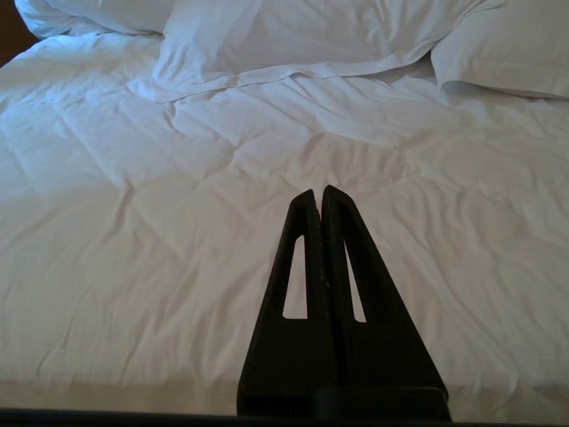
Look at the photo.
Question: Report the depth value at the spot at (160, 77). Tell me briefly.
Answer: About 34.4 inches.

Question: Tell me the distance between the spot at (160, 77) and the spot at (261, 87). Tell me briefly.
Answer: About 9.1 inches, straight-line.

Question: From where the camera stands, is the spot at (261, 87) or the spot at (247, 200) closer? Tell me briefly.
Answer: The spot at (247, 200), it seems.

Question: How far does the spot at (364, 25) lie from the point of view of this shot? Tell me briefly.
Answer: Approximately 33.1 inches.

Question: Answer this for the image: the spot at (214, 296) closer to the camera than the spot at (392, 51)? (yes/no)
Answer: yes

